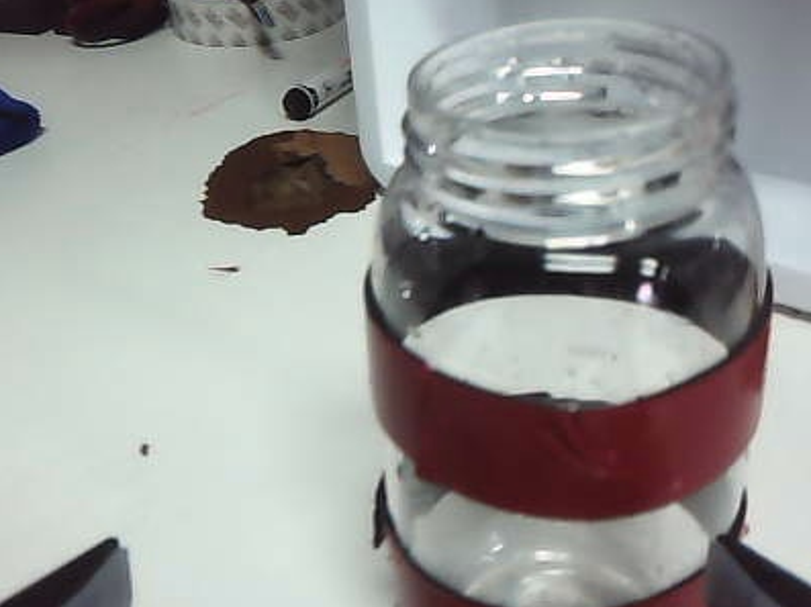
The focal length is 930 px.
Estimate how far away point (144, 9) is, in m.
0.616
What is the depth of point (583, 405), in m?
0.126
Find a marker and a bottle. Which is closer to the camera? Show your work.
Marker: at (317, 92), depth ≈ 47.9 cm
Bottle: at (566, 287), depth ≈ 12.4 cm
Compare the depths: 12.4 < 47.9
Answer: bottle
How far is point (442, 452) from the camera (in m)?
0.138
